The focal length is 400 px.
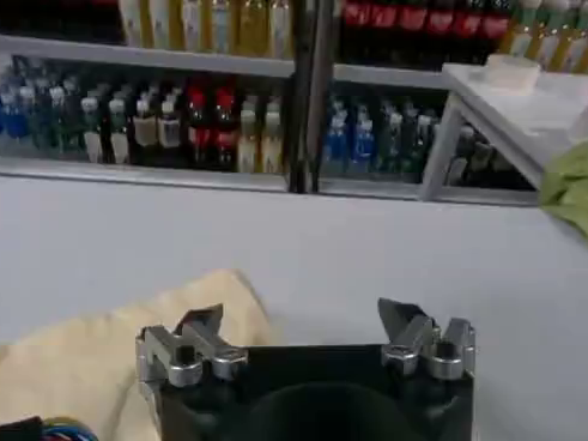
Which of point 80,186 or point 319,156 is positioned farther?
point 319,156

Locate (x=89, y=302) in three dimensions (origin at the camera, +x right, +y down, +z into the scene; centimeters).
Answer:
(-13.0, 5.2, 24.9)

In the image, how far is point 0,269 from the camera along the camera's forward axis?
0.27m

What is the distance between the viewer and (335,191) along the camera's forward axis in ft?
3.78

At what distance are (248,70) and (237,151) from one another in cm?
23.2

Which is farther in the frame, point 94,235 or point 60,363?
point 94,235

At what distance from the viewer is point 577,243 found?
353 millimetres

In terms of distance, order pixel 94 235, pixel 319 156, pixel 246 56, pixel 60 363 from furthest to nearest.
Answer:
pixel 319 156
pixel 246 56
pixel 94 235
pixel 60 363

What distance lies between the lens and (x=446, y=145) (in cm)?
94.5

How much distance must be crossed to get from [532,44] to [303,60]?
592mm

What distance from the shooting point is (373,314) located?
0.26 m

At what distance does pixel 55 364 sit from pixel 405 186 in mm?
1089

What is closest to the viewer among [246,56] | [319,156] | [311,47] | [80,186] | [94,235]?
[94,235]

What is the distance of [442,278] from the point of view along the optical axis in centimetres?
29.8

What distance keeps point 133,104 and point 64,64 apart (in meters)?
0.30

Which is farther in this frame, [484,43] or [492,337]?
[484,43]

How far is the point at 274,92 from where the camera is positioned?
1.23 m

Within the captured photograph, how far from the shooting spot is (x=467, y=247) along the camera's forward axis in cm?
33.4

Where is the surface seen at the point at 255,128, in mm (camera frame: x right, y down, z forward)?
(-108, -258, 1126)

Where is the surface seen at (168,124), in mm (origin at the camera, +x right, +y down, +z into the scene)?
(-346, -265, 1094)

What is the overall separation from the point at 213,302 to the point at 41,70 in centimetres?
131.4

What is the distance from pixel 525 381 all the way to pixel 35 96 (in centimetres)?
124.2

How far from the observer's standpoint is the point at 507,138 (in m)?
0.66
